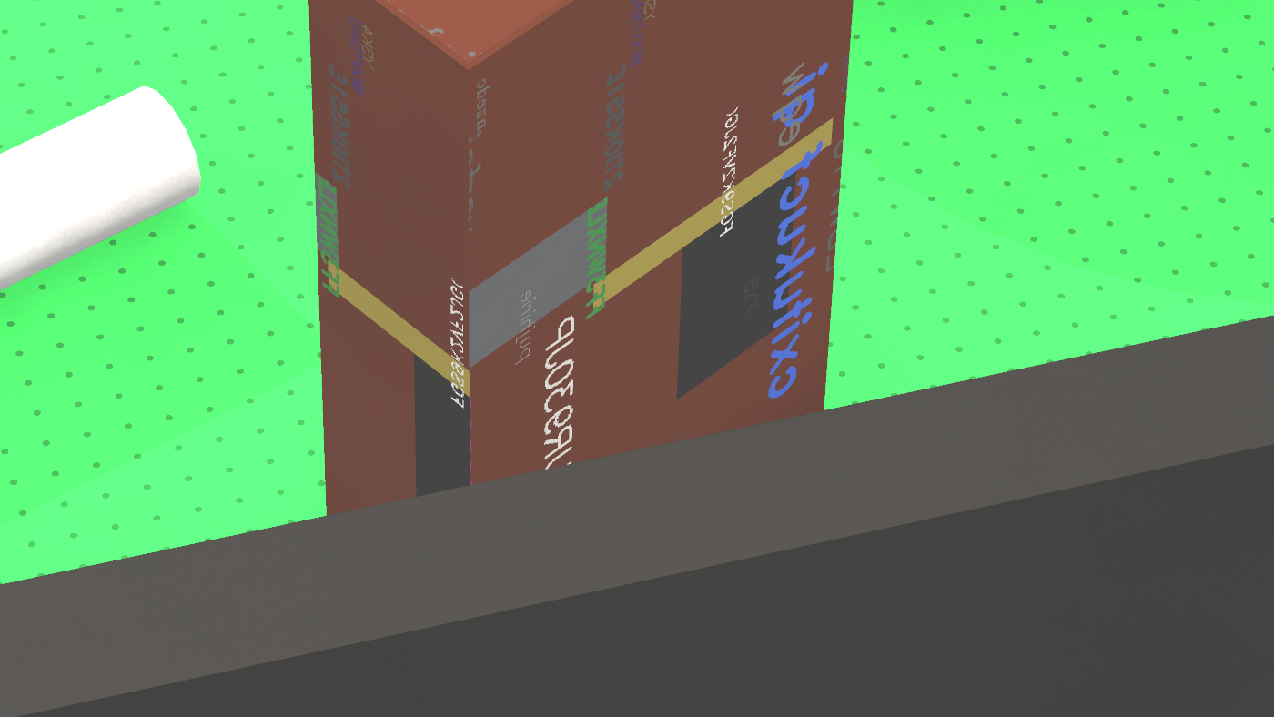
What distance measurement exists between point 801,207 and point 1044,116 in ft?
0.454

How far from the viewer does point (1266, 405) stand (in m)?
0.647

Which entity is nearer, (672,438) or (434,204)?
(434,204)

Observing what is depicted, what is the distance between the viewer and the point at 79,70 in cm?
110.6

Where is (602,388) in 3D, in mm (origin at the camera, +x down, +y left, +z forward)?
(5, 6, 961)

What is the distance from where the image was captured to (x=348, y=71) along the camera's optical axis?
2.948ft

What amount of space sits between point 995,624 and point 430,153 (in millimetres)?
261

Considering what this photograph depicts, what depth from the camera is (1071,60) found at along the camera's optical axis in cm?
111.4

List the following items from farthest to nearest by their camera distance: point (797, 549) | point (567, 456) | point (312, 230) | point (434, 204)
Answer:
point (312, 230)
point (567, 456)
point (434, 204)
point (797, 549)

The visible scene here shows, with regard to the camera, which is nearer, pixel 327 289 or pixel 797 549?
pixel 797 549

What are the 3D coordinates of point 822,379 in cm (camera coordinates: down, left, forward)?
(0.4, -3.6, 102.2)

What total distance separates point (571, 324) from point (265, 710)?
322 mm

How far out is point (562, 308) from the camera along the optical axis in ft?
3.066

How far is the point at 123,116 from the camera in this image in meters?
1.061

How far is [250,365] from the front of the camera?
105.1 cm

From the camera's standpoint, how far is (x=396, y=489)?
0.968 meters

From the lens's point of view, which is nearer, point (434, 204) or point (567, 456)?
point (434, 204)

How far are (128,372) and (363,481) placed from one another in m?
0.090

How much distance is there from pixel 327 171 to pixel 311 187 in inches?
6.35

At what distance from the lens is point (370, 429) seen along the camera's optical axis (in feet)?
3.160

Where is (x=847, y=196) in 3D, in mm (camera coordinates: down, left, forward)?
(-33, -43, 1086)

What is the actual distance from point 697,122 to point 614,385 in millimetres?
58

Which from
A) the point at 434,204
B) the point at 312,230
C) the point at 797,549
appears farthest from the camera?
the point at 312,230
